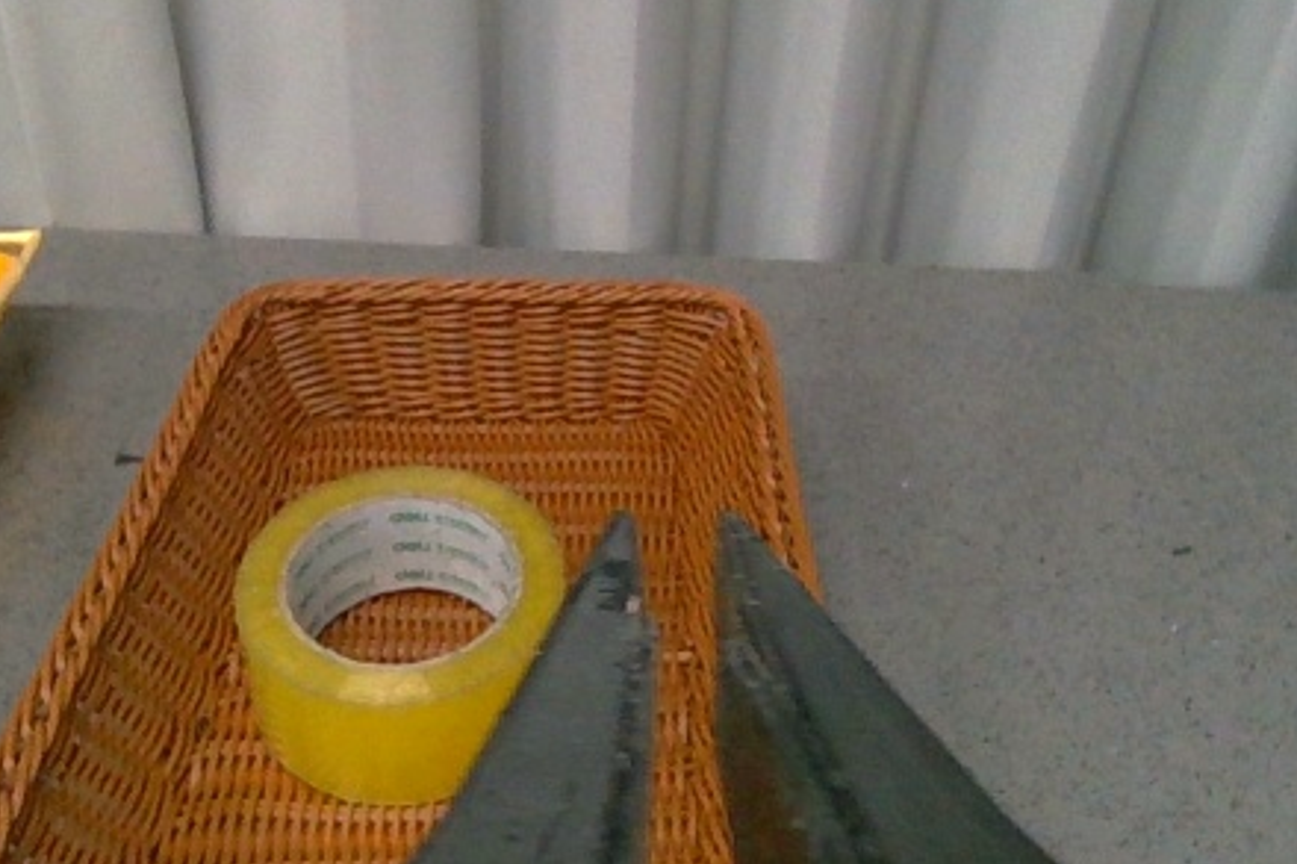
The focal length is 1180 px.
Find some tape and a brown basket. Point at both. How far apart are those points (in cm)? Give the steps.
Tape: pixel (366, 732), depth ~ 35.3 cm
Brown basket: pixel (131, 830), depth ~ 35.7 cm
Offset across the image ~ 8.0 cm
Depth offset = 35.7 - 35.3 = 0.4 cm
Straight-line distance = sqrt(offset across the image**2 + depth offset**2) = sqrt(8.0**2 + 0.4**2) = 8.0 cm
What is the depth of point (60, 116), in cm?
68.0
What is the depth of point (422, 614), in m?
0.449
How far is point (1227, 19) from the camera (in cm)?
64.1
